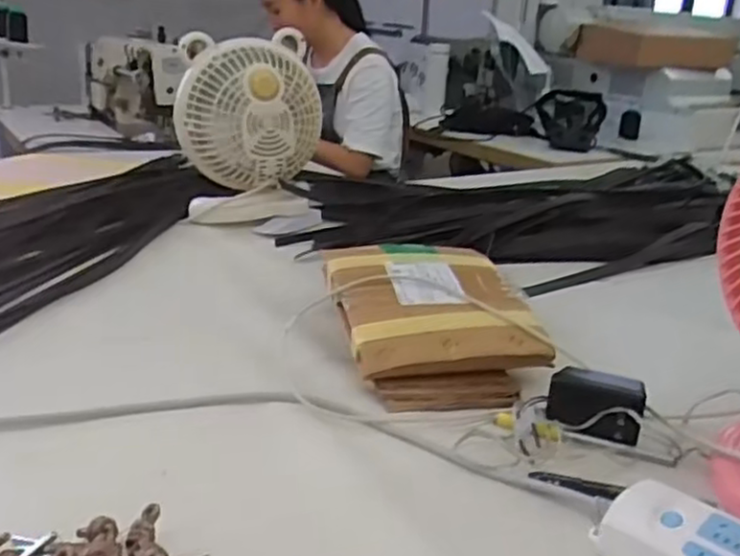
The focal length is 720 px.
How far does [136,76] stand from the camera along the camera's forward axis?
1649mm

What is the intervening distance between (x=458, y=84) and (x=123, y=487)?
80.93 inches

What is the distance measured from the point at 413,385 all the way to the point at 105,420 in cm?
26.2

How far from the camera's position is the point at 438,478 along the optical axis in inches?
21.44

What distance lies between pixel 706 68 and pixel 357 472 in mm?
1988

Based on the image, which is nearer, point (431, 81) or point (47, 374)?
point (47, 374)

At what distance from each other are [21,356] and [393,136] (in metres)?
1.330

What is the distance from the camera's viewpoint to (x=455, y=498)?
523mm

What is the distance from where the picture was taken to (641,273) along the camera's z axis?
3.137 feet

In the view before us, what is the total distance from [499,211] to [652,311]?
0.901 feet

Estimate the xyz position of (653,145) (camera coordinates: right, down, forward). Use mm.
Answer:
(795, -373, 2007)

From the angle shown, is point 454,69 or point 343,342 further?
point 454,69

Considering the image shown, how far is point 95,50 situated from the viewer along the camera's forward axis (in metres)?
1.904

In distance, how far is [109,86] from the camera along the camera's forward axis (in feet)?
6.227

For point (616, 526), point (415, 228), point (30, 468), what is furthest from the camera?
point (415, 228)

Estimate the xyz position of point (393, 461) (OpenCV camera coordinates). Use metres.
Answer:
(0.018, 0.144, 0.560)

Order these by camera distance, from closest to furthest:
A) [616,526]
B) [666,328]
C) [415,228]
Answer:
[616,526] < [666,328] < [415,228]

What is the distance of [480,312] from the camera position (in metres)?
0.701

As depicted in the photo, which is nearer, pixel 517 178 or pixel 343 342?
pixel 343 342

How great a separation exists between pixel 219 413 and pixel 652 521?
13.50 inches

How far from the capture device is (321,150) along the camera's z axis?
5.696ft

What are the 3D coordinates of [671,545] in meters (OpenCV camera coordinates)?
(0.188, 0.167, 0.445)

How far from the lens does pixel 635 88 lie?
2.168m
